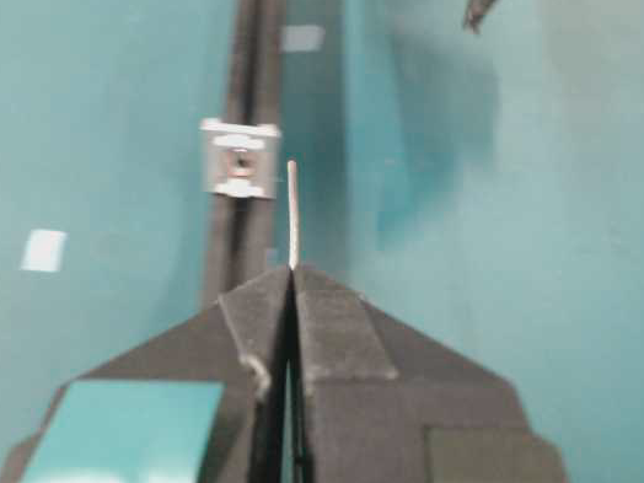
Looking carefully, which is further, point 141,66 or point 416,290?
point 141,66

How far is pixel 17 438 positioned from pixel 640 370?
19.4 cm

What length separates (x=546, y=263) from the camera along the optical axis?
0.29 metres

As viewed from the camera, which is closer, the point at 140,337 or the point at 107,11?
the point at 140,337

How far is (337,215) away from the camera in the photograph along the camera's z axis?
29.3cm

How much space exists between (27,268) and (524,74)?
0.22 metres

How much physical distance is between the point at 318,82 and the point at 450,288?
4.52 inches

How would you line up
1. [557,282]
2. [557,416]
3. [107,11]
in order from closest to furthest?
[557,416]
[557,282]
[107,11]

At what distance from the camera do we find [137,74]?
1.095 ft

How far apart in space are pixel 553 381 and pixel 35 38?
25.4cm

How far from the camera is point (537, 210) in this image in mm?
303

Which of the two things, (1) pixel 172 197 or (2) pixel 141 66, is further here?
(2) pixel 141 66

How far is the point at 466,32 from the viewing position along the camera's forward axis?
0.37 metres

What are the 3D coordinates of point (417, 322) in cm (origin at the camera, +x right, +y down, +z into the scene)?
(3.2, 2.7, 26.5)

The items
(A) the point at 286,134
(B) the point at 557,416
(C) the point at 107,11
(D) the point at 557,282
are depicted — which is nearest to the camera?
(B) the point at 557,416

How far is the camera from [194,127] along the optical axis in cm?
31.6

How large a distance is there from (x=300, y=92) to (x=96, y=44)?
0.09m

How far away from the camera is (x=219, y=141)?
22.8 centimetres

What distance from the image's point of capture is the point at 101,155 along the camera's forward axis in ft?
0.99

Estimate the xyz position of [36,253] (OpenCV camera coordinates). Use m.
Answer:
(-0.097, 0.004, 0.269)

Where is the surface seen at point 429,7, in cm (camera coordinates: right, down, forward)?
(5.1, -11.0, 38.3)

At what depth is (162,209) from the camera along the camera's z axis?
28.7cm

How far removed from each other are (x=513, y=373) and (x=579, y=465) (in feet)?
0.11
